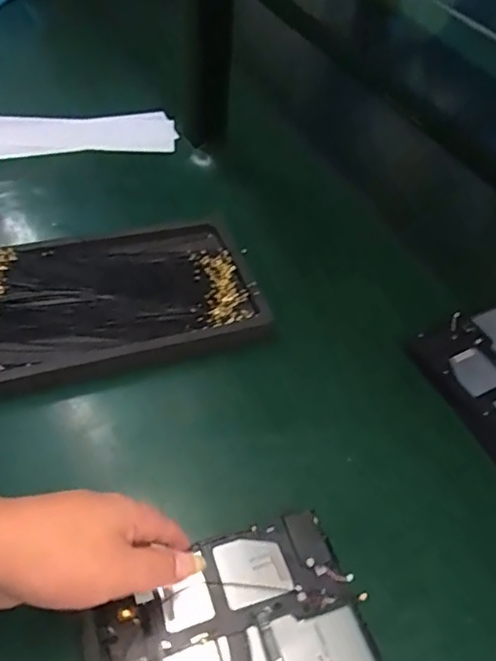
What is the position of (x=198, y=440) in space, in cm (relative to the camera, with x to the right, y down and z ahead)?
(-3.7, 8.3, 42.5)

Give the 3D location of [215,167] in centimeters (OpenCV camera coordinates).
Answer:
(-3.7, -18.6, 65.3)

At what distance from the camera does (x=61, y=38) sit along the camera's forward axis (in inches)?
45.20

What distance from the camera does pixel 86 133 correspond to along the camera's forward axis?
688 mm

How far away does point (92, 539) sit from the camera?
11.22 inches

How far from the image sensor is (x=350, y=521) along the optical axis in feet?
1.24

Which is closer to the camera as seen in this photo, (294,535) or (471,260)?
(294,535)

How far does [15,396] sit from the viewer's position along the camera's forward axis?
43.1cm

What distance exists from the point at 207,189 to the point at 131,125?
0.16 m

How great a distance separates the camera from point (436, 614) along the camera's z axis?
1.154ft

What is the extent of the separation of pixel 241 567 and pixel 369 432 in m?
0.15

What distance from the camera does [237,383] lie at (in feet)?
1.51

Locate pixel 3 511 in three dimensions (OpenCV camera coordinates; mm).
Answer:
(-120, 89, 273)

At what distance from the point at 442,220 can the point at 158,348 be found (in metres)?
0.79

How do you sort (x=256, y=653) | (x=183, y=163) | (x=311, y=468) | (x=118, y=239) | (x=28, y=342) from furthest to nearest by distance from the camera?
(x=183, y=163), (x=118, y=239), (x=28, y=342), (x=311, y=468), (x=256, y=653)

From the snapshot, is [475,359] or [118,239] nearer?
[475,359]

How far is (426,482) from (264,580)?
0.14 m

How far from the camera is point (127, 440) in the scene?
1.389ft

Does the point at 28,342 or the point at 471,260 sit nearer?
the point at 28,342

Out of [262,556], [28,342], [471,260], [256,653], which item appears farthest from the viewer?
[471,260]

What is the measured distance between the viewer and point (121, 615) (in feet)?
1.06

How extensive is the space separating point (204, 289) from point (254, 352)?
7.5 centimetres

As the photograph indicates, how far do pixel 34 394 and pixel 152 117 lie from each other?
1.419 feet
